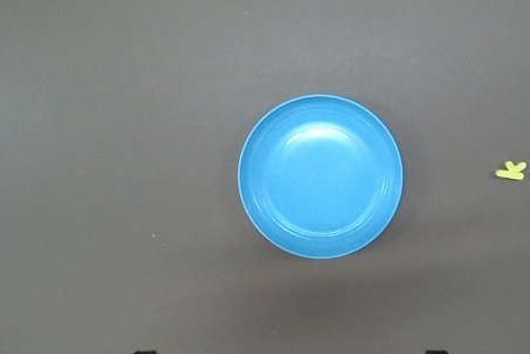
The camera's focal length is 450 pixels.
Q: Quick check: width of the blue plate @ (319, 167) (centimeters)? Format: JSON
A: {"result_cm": 19.5}
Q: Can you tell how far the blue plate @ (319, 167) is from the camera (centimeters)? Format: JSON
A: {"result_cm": 55.3}
